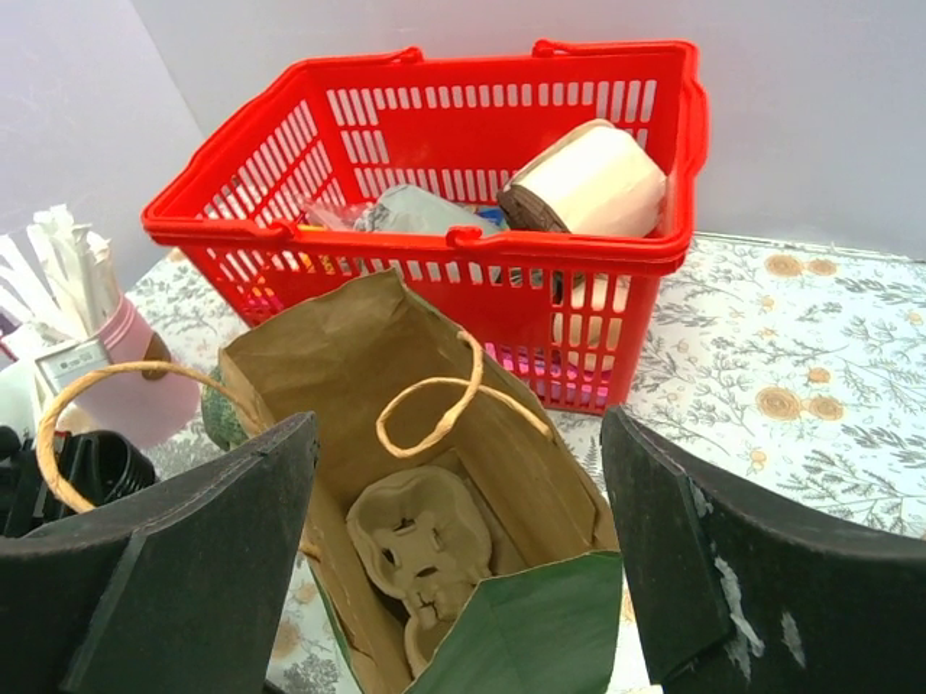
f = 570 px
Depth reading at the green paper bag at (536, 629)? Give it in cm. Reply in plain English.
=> Around 25.0 centimeters.
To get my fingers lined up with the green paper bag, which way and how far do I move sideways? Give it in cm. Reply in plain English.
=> 3.3 centimeters right, roughly.
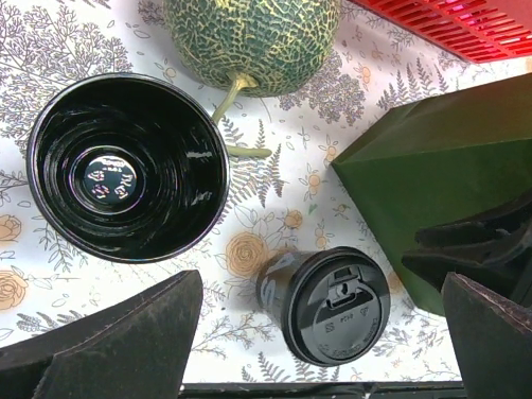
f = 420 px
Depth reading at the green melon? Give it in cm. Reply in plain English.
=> Around 24.8 centimeters.
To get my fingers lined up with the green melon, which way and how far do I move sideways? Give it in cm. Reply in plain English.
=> 4.3 centimeters left, roughly.
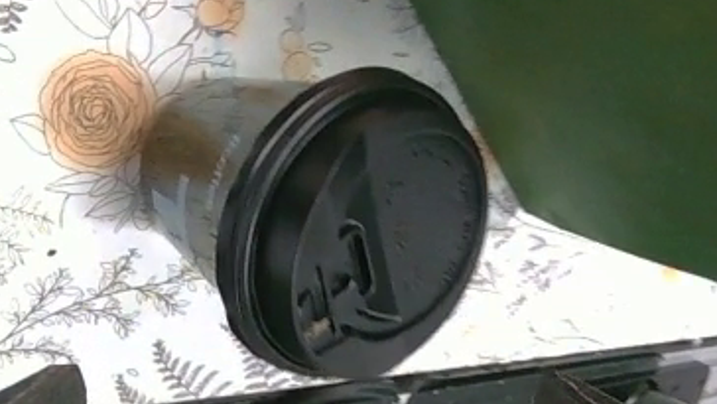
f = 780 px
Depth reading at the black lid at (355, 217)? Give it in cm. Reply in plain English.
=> Around 20.3 centimeters.
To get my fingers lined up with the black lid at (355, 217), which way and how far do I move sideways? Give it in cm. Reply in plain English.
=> 1.1 centimeters right, roughly.
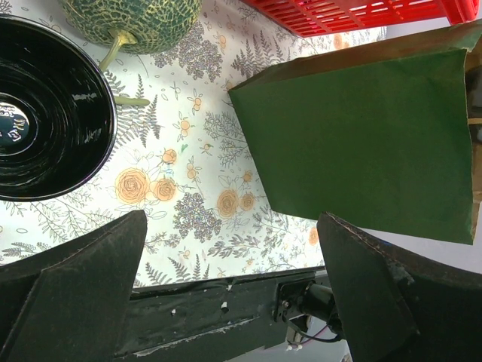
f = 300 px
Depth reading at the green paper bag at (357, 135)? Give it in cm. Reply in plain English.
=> Around 30.7 centimeters.
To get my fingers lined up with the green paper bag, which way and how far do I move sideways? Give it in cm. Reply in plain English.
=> 12.8 centimeters right, roughly.
